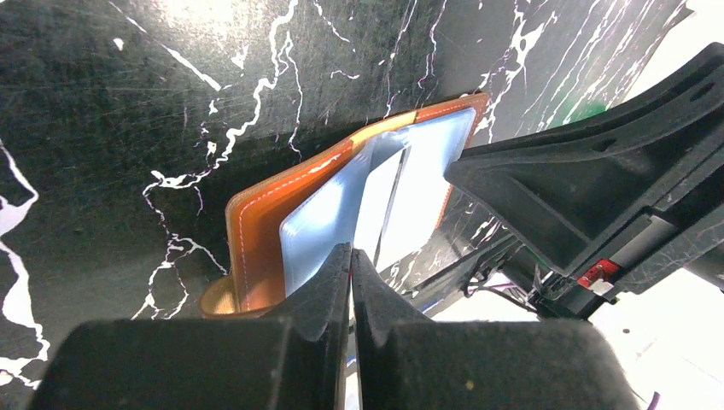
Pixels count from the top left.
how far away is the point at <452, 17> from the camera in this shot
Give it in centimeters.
14.6
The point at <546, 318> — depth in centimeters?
48.4
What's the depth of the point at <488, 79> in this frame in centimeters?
19.5
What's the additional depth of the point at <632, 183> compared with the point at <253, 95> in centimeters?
3.9
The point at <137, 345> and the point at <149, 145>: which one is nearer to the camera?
point at <137, 345>
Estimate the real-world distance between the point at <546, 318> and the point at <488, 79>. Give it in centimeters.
40.3
